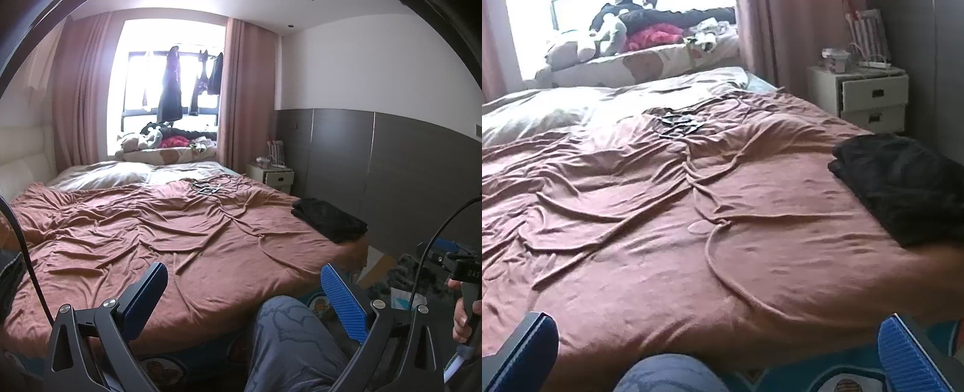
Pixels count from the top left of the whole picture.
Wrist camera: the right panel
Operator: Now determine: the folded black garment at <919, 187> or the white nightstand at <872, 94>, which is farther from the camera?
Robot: The white nightstand.
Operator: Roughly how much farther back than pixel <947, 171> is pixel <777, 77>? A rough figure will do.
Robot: About 157 cm.
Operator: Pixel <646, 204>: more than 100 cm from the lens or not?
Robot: No.
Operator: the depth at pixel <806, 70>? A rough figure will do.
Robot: About 214 cm.
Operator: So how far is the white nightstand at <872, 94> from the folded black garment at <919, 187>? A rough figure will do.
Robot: About 153 cm.
